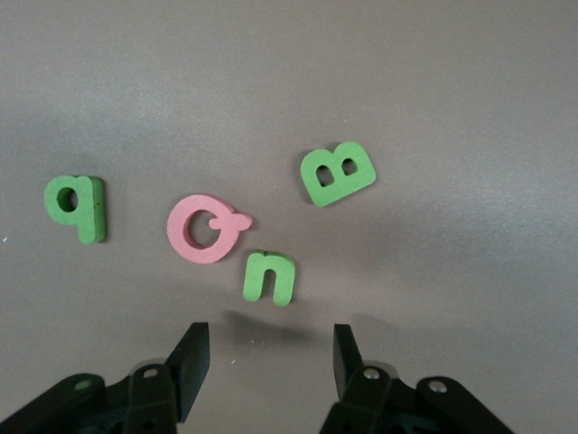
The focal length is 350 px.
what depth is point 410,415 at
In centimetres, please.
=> 10.2cm from the camera.
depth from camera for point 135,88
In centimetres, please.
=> That's 16.4cm.
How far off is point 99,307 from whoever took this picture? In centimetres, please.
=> Roughly 17.8cm.
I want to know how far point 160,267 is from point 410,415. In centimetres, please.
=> About 12.8cm apart.
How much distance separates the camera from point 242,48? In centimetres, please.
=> Depth: 16.1cm.
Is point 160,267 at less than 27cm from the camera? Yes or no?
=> yes
